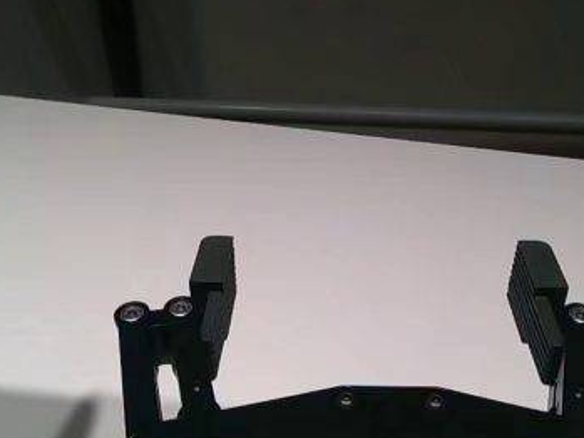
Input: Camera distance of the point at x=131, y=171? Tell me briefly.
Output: 43.7 cm from the camera.
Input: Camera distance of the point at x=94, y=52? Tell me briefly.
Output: 96.9 cm from the camera.
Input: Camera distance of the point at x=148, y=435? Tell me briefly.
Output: 11.4 cm from the camera.
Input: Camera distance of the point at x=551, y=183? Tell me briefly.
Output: 40.6 cm from the camera.
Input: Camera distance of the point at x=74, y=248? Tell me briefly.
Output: 36.8 cm from the camera.
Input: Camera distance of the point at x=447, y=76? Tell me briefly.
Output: 91.7 cm from the camera.
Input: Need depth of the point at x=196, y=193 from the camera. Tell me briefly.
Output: Approximately 41.2 cm.
